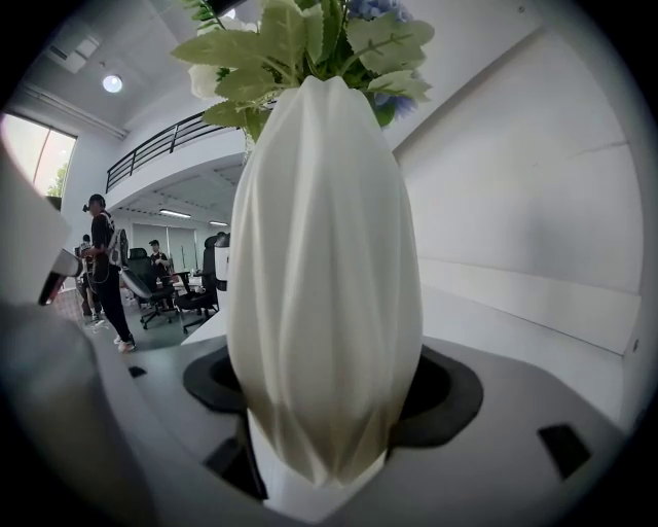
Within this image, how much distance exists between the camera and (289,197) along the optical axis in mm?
60

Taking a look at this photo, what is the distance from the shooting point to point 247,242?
60mm

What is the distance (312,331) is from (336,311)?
0.039 ft

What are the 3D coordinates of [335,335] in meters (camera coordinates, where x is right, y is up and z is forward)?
(0.002, -0.028, 0.056)

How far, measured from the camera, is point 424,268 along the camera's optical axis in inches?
26.17

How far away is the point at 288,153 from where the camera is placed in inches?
2.38

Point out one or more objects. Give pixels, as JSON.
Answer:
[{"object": "green leaves", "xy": [299, 42]}, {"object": "white ribbed vase", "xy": [324, 278]}]

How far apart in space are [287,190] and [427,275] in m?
0.740

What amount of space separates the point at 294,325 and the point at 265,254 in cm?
2.9

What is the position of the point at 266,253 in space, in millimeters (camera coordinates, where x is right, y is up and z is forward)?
(-25, 3, 58)

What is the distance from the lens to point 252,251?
2.36 inches

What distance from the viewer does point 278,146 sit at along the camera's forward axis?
0.061 metres

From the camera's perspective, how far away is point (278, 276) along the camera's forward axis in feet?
0.190

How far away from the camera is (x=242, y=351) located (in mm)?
59
